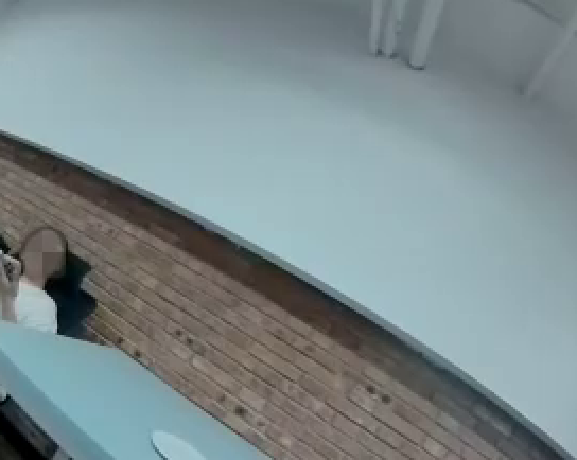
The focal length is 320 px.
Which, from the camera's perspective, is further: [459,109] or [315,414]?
[459,109]

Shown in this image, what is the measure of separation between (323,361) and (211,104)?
1316mm

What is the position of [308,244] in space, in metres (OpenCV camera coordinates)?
(0.078, 0.056, 1.293)

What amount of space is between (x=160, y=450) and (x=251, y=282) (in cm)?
89.2

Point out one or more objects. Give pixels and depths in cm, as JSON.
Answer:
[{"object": "plate", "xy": [181, 452], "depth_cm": 53.6}]

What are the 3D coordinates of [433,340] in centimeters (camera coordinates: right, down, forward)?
(55.2, 37.3, 115.2)

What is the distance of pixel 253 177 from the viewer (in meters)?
1.43

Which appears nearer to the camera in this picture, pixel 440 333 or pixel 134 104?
pixel 440 333

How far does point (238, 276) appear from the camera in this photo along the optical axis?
1358 mm

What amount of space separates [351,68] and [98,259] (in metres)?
1.61

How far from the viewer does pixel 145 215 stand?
4.869 ft

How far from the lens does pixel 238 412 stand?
1092 mm

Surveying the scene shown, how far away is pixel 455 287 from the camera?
49.23 inches

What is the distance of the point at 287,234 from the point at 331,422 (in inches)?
29.76

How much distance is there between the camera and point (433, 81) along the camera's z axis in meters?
1.75

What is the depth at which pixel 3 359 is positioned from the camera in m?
0.42

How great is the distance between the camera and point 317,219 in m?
1.34
